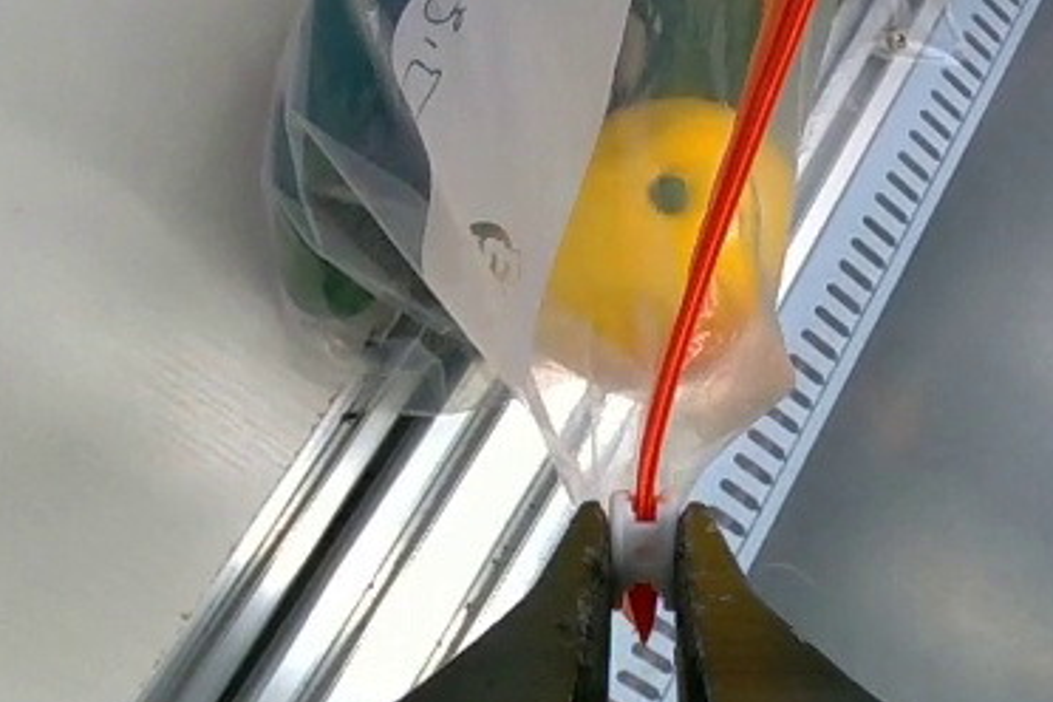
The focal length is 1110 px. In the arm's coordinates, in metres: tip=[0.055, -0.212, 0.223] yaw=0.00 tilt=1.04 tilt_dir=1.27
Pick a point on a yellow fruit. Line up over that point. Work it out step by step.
Yellow fruit: at (643, 256)
Spot straight below the gripper: (351, 504)
Error right in the image ≈ 0.004 m
Error up in the image ≈ 0.038 m
Image right, in the arm's axes = (cos(yaw), sin(yaw)) = (cos(0.00), sin(0.00)) = (1.000, 0.000)
Image up, in the arm's axes = (-sin(yaw), cos(yaw)) = (0.000, 1.000)
Move = error right × image right + error up × image up = 0.004 × (1.000, 0.000) + 0.038 × (0.000, 1.000) = (0.004, 0.038) m
Goal = tip + move = (0.055, -0.212) + (0.004, 0.038) = (0.059, -0.174) m
Distance to move = √(0.004² + 0.038²) = 0.038 m
Lined up to begin with (within 0.02 m)? 0.038 ≥ 0.02, so no
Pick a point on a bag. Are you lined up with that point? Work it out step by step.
Bag: at (510, 75)
Spot straight below the gripper: (351, 504)
Error right in the image ≈ -0.011 m, after correcting for the viewing angle (in raw pixels, the point is right of the landing spot)
Error up in the image ≈ 0.069 m
Image right, in the arm's axes = (cos(yaw), sin(yaw)) = (cos(0.00), sin(0.00)) = (1.000, 0.000)
Image up, in the arm's axes = (-sin(yaw), cos(yaw)) = (0.000, 1.000)
Move = error right × image right + error up × image up = -0.011 × (1.000, 0.000) + 0.069 × (0.000, 1.000) = (-0.011, 0.069) m
Goal = tip + move = (0.055, -0.212) + (-0.011, 0.069) = (0.044, -0.143) m
Distance to move = √((-0.011)² + 0.069²) = 0.070 m
Lined up (within 0.02 m)? 0.070 ≥ 0.02, so no
